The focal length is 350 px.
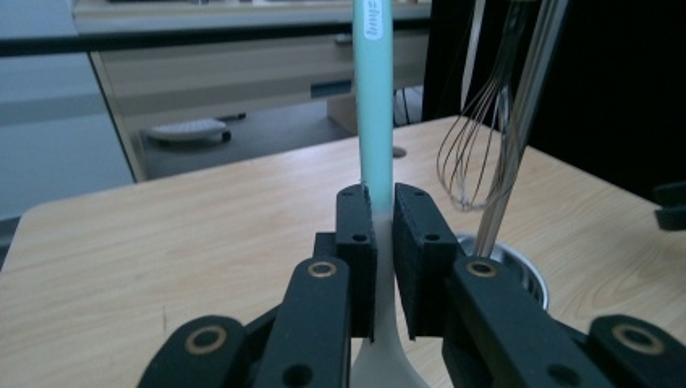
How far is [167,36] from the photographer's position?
970 millimetres

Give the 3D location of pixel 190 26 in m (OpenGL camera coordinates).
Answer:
(-0.533, 0.583, -1.211)

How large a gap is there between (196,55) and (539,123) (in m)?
1.366

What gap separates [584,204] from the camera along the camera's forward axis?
510 millimetres

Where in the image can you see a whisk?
[476,138]

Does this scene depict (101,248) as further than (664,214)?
Yes

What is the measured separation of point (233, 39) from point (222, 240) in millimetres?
836

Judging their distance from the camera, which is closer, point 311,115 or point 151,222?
point 151,222

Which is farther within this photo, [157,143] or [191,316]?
[157,143]

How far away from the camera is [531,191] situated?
0.538 m

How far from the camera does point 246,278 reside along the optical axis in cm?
37.9

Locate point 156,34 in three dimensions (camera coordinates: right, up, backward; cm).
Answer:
(-51.5, 43.9, -95.7)

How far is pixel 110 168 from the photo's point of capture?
52.49 inches

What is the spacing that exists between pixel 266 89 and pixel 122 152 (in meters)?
0.612

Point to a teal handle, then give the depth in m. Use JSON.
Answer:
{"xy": [372, 104], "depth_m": 0.095}

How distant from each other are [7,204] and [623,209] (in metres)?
1.739

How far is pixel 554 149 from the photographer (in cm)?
137.1

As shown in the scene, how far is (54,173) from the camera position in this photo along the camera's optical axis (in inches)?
49.09

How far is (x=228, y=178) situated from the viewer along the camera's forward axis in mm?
550
